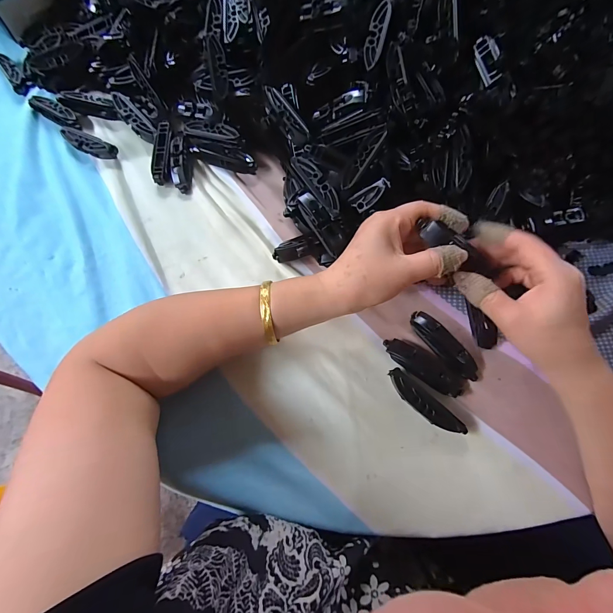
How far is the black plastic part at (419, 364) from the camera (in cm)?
30.8
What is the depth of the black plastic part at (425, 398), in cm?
29.8
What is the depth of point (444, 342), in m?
0.301
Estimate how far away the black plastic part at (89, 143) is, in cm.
39.1
